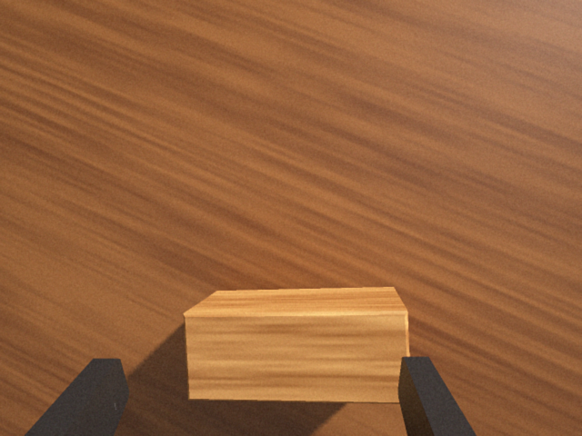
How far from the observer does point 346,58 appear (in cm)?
13.0

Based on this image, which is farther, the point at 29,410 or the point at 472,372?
the point at 29,410

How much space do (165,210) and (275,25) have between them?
0.075 meters

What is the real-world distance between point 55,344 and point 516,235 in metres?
0.170

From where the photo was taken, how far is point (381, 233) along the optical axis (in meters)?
0.130

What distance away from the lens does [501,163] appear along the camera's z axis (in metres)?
0.124

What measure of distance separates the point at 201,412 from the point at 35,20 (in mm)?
158

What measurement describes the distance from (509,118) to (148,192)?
0.125 m

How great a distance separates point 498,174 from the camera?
0.408 feet

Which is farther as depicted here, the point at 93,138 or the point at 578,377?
the point at 93,138

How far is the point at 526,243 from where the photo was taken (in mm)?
124

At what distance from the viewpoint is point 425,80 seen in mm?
127

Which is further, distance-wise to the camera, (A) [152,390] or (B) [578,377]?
(A) [152,390]

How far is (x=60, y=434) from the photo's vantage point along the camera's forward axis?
67 millimetres

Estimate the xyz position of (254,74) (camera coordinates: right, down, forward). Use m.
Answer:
(-0.013, -0.050, 0.134)

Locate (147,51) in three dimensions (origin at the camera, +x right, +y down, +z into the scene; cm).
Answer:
(-5.1, -6.0, 13.9)

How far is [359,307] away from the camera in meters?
0.106
